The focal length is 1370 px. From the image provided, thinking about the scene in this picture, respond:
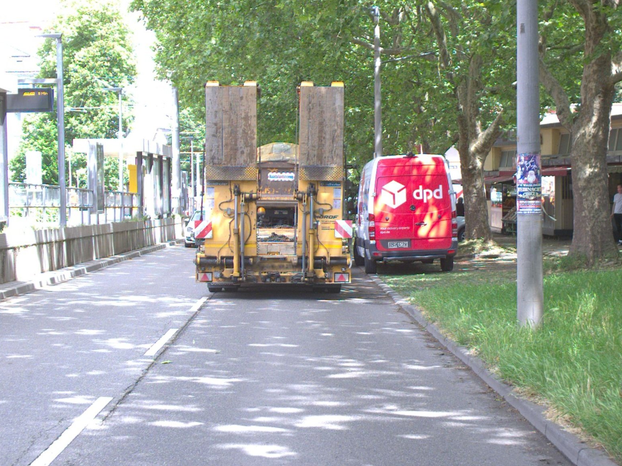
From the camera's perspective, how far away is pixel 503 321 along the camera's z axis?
14425 millimetres

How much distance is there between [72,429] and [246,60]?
26.2m

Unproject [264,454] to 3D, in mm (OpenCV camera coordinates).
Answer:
(-295, 1392, 8685)

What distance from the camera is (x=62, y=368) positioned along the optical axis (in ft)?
42.3

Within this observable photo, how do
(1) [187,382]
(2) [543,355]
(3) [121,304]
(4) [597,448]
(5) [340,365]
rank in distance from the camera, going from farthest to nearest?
(3) [121,304] > (5) [340,365] > (1) [187,382] > (2) [543,355] > (4) [597,448]

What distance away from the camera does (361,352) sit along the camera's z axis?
14.7 m

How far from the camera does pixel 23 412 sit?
33.6 feet

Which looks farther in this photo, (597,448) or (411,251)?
(411,251)

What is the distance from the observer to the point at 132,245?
39297 mm

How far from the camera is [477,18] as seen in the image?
3886 cm

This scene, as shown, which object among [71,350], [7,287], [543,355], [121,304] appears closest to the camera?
[543,355]

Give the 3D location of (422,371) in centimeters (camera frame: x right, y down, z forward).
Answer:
(106, 131, 1305)

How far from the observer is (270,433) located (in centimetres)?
938

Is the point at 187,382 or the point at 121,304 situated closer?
the point at 187,382

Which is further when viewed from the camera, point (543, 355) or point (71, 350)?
point (71, 350)

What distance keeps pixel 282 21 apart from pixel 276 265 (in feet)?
47.3

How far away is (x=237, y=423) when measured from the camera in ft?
32.6

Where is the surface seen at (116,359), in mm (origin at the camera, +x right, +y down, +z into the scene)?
(-1952, 1258, 13726)

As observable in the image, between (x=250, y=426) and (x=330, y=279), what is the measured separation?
12.2m

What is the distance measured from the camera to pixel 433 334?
54.7 feet

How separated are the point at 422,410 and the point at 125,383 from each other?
112 inches

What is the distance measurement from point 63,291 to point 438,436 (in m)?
15.3

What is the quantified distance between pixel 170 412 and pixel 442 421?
2031 mm
